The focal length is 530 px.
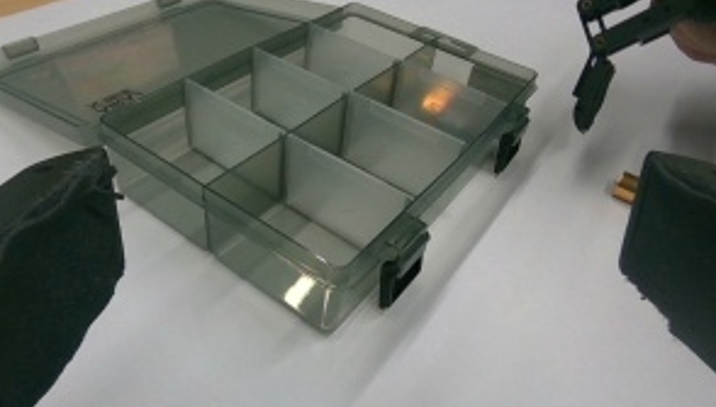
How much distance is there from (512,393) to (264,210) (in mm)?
128

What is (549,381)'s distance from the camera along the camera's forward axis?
203 mm

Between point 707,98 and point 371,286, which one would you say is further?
point 707,98

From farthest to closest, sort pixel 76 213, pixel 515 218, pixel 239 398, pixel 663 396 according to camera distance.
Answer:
pixel 515 218 > pixel 663 396 > pixel 239 398 > pixel 76 213

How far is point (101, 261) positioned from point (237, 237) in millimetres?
122

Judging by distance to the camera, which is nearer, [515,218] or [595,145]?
[515,218]

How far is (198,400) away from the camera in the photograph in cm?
17.8

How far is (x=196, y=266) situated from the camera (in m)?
0.219

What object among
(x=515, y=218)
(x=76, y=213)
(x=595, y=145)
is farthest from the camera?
(x=595, y=145)

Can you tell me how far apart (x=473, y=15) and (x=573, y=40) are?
8.7 cm

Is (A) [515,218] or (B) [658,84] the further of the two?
(B) [658,84]

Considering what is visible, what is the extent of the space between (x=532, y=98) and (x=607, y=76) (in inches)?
3.19

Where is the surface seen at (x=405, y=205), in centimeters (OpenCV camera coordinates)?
(1.7, 0.1, 19.9)

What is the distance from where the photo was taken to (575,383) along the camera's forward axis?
0.204 meters

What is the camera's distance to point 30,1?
0.415 m

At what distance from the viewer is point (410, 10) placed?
1.509ft

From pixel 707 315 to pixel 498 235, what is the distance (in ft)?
0.614

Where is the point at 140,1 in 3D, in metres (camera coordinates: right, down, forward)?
(-0.173, -0.160, 0.406)

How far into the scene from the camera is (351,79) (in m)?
0.312

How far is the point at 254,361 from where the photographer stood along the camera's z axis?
0.627 feet

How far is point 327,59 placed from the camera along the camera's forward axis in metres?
0.315

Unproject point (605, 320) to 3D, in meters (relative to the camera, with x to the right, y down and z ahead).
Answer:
(0.104, 0.049, 0.229)

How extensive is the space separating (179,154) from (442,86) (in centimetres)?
14.3
